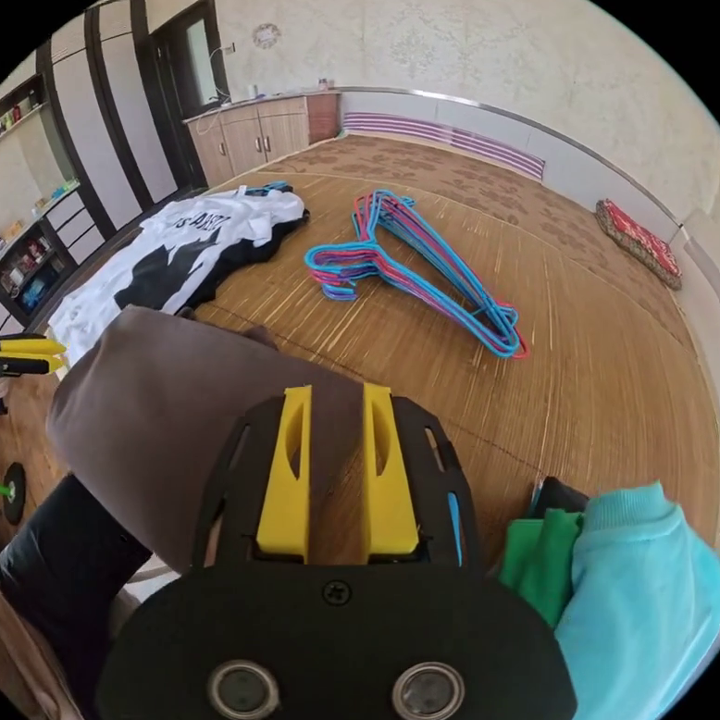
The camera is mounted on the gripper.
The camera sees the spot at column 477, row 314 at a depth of 16.8 inches.
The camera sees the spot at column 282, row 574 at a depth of 1.6 inches.
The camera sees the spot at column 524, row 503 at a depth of 10.7 inches.
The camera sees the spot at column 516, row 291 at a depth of 20.1 inches.
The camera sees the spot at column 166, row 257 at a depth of 20.6 inches.
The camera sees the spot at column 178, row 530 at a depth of 7.9 inches.
